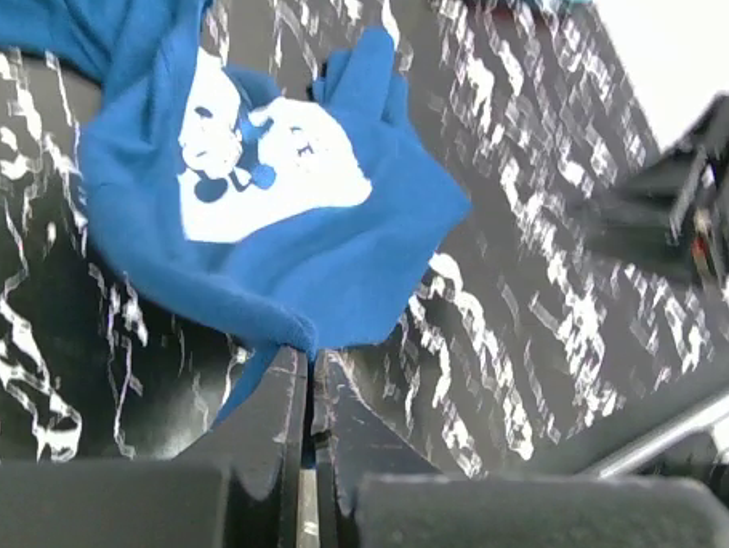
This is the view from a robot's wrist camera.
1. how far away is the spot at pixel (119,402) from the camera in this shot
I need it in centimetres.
37.6
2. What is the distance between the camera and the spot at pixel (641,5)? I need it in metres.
0.813
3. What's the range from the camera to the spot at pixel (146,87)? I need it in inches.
16.0
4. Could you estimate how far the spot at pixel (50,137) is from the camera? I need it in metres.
0.402
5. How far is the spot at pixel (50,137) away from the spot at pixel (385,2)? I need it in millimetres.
351
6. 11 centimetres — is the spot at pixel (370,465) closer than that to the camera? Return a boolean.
True
